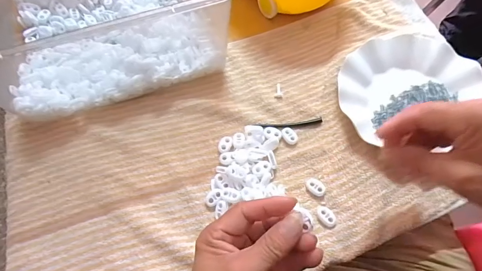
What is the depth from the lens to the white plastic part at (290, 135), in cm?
39.1
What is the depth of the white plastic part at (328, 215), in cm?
34.3
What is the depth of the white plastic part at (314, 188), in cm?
35.8
